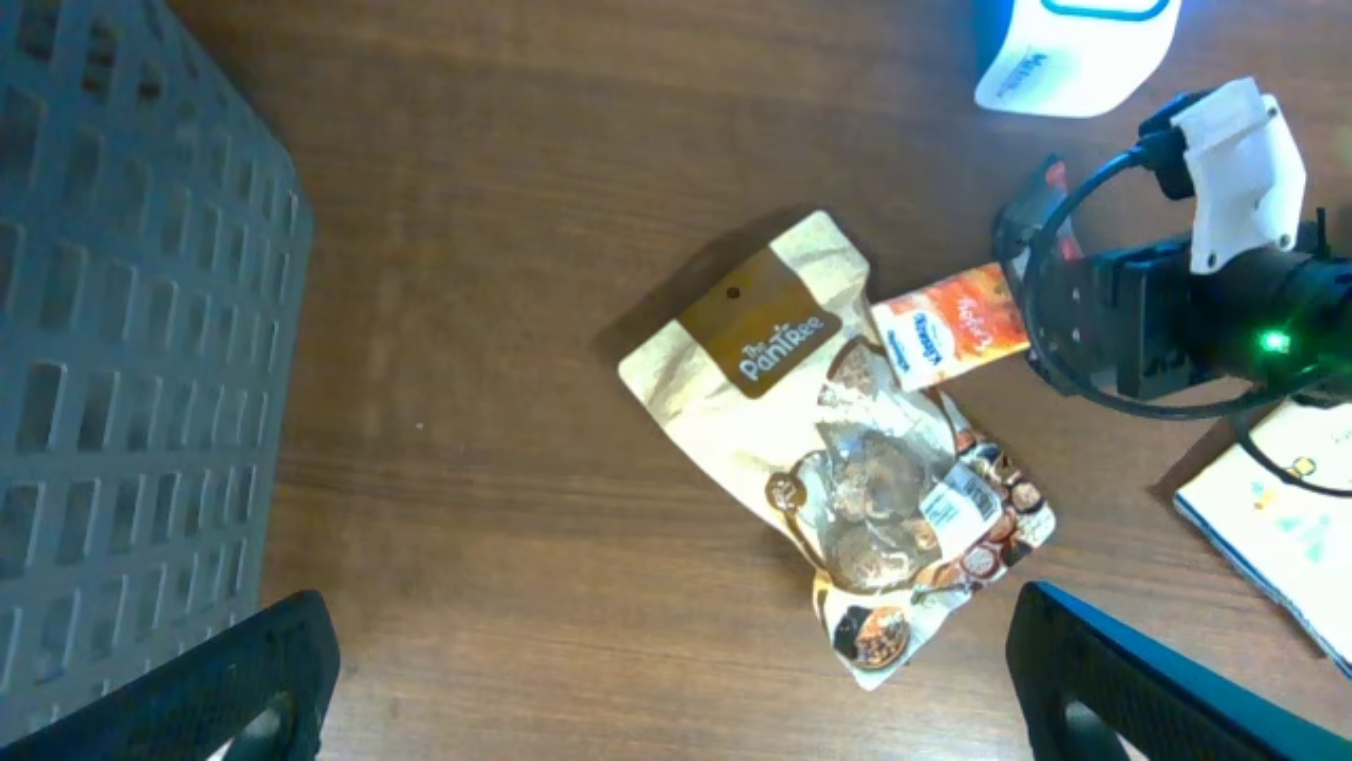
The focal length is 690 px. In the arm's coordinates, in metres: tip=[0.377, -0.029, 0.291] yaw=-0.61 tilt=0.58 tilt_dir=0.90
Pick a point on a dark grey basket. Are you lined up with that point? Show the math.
Dark grey basket: pixel (157, 223)
Where the gripper would land: (653, 506)
Offset right in the image: about -0.189 m
Offset up in the image: about 0.110 m
Image right, in the arm's axes = (cos(yaw), sin(yaw)) = (cos(-0.61), sin(-0.61)) = (0.820, -0.573)
Image up, in the arm's axes = (-sin(yaw), cos(yaw)) = (0.573, 0.820)
Move = offset right * image right + offset up * image up = -0.189 * (0.820, -0.573) + 0.110 * (0.573, 0.820) = (-0.092, 0.198) m
Target = tip + move = (0.377, -0.029) + (-0.092, 0.198) = (0.285, 0.169) m
Distance to move = sqrt((-0.092)^2 + 0.198^2) = 0.218 m
Lined up (within 0.02 m)? 0.218 >= 0.02, so no
